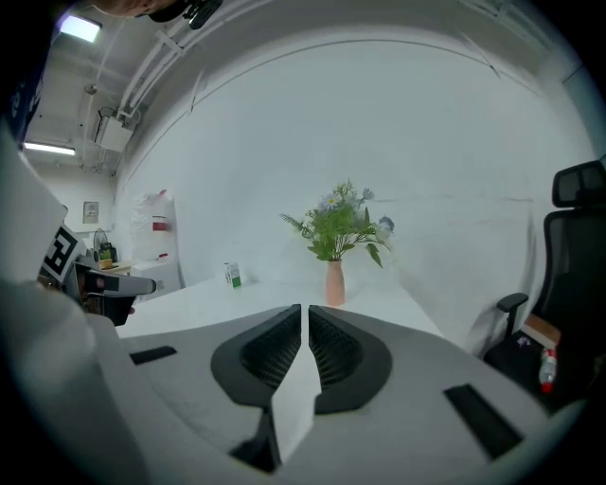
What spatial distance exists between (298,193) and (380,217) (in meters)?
0.327

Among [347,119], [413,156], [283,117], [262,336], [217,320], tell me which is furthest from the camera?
[283,117]

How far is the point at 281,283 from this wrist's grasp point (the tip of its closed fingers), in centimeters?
51.7

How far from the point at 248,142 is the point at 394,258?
0.852 metres

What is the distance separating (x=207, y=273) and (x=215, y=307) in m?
0.467

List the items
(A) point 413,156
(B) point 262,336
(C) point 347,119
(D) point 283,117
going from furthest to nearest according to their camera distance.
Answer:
1. (D) point 283,117
2. (C) point 347,119
3. (A) point 413,156
4. (B) point 262,336

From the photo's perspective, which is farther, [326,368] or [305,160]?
[305,160]

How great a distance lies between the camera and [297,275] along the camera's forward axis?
0.583 m

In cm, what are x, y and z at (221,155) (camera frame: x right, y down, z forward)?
(-48.0, -46.9, 69.2)

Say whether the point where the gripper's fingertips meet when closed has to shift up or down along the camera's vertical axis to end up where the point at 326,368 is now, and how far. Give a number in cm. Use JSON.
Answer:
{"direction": "down", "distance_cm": 3.6}

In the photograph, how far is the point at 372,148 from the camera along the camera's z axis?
47.2 cm

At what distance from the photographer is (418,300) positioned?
0.445 m

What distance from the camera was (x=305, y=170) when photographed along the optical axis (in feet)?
1.816

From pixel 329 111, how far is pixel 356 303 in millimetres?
763

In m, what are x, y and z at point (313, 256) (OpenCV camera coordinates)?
(0.037, 0.075, 0.559)

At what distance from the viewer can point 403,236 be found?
460 millimetres

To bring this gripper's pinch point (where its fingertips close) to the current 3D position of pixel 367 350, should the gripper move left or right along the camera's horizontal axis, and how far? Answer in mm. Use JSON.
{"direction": "right", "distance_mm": 36}

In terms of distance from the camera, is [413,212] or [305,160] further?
[305,160]

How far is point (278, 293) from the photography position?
50.3 cm

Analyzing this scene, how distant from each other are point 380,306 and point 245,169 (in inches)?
30.88

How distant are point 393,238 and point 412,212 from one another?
0.391 feet

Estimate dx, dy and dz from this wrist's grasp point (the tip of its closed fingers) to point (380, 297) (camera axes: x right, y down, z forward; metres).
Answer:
(0.240, 0.134, 0.285)

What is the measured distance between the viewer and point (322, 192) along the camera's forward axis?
538 millimetres

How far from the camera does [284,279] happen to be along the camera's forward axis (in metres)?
0.602

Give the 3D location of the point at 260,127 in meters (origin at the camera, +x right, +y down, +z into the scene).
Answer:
(-0.222, -0.561, 0.610)

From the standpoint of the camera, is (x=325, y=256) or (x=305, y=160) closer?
(x=325, y=256)

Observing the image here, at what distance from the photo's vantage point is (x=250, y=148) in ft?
2.066
